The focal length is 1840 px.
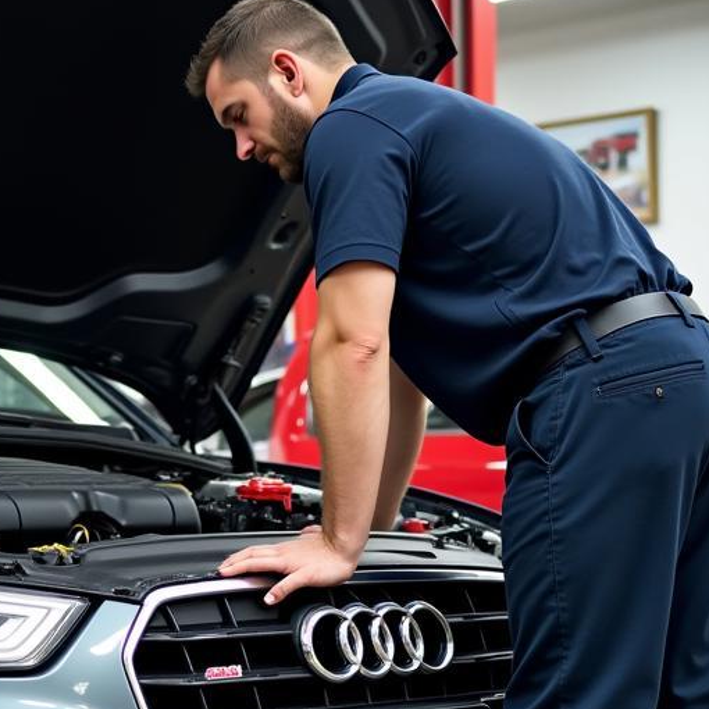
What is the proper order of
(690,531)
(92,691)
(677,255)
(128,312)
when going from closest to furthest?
(92,691) < (690,531) < (128,312) < (677,255)

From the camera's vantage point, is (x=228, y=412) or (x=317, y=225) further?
(x=228, y=412)

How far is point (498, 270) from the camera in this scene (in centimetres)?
255

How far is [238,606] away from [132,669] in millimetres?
215

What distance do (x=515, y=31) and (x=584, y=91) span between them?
1.14 m

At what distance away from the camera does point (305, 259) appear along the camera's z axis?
11.8ft

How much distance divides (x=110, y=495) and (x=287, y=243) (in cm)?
83

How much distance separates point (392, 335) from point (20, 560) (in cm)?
65

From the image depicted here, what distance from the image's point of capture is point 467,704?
259 cm

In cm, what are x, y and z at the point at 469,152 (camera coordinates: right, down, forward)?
(16, -28, 255)

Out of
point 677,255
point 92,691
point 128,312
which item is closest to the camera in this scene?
point 92,691

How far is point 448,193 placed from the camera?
254 cm

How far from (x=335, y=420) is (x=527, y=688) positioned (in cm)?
44

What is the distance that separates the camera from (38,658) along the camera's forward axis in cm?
218

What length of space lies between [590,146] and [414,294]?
543 inches

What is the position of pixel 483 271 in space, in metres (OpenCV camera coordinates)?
(0.18, -0.11, 2.56)

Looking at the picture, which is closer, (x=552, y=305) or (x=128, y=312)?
(x=552, y=305)

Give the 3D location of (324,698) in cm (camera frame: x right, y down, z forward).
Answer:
(-4, 46, 243)

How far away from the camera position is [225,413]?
12.4 feet

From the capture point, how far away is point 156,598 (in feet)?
7.54

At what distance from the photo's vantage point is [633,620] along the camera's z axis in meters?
2.45

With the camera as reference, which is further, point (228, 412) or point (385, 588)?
point (228, 412)

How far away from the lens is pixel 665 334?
254 cm
